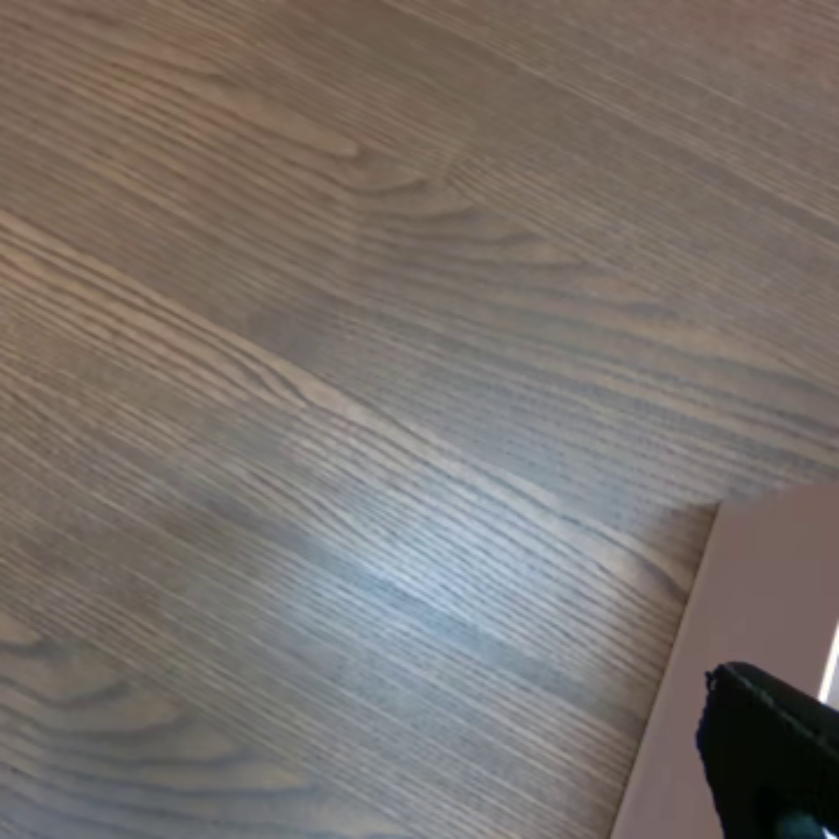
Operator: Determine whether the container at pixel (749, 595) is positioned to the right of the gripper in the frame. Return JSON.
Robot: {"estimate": true}
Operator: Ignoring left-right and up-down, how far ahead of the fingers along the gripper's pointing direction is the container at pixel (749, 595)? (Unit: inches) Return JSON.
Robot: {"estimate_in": 7.0}
